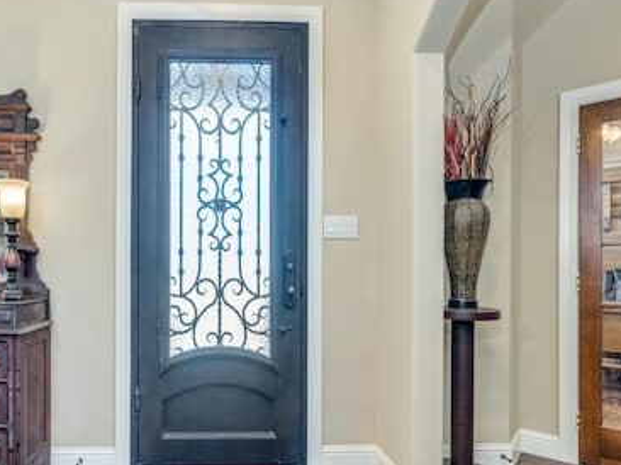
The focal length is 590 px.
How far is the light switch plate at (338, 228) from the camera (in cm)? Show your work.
Edges: (323, 227), (359, 227)
Actual size ≈ 19.5 cm
Apparent size = 359 - 323 = 36 px
Depth = focal length · actual size / apparent size = 590 · 19.5 / 36 = 319.6 cm
